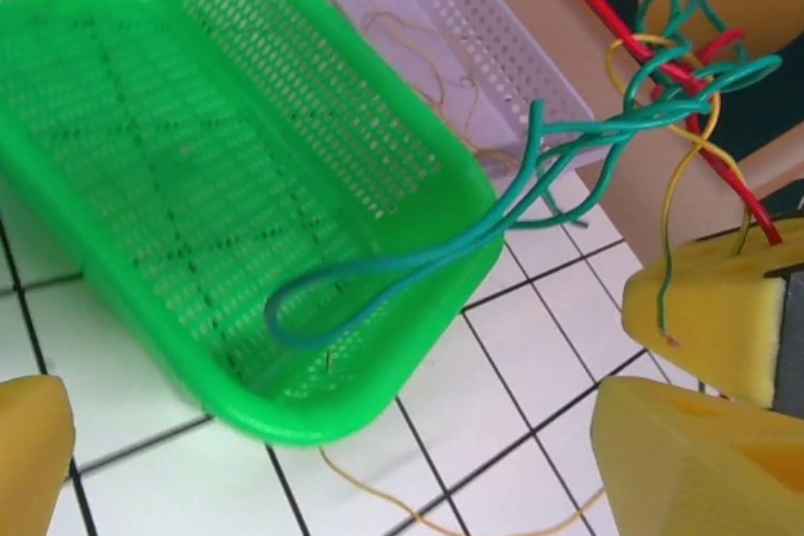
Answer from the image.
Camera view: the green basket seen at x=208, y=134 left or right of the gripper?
Left
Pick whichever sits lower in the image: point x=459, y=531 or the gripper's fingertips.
Point x=459, y=531
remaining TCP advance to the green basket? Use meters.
Around 0.350 m
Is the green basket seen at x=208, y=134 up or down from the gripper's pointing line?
Down
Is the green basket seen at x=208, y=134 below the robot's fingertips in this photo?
No
